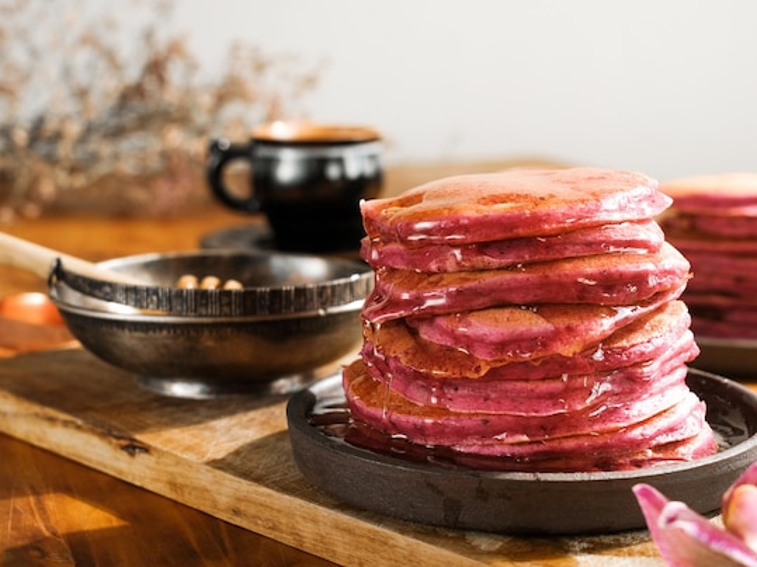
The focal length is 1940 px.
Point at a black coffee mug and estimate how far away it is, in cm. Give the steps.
Position in the image: (304, 181)
Endpoints: (208, 166), (378, 192)
Size in the image = √((378 - 208)² + (192 - 166)²) = 172 px
True size ≈ 10.3 cm
Depth = focal length · true size / size in the image = 1940 · 10.3 / 172 = 116.2 cm
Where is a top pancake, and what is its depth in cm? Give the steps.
Position in the image: (513, 205)
Endpoints: (364, 219), (667, 197)
Size in the image = √((667 - 364)² + (219 - 197)²) = 304 px
True size ≈ 10.3 cm
Depth = focal length · true size / size in the image = 1940 · 10.3 / 304 = 65.7 cm
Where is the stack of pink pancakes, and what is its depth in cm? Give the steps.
Position in the image: (525, 326)
Endpoints: (368, 301), (697, 351)
Size in the image = √((697 - 368)² + (351 - 301)²) = 333 px
True size ≈ 11.2 cm
Depth = focal length · true size / size in the image = 1940 · 11.2 / 333 = 65.2 cm
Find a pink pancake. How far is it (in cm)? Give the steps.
Position in the image: (545, 454)
Endpoints: (346, 439), (711, 454)
Size in the image = √((711 - 346)² + (454 - 439)²) = 365 px
True size ≈ 12.4 cm
Depth = focal length · true size / size in the image = 1940 · 12.4 / 365 = 65.9 cm
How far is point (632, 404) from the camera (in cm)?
65.9
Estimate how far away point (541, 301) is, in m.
0.650
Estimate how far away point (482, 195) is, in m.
0.661
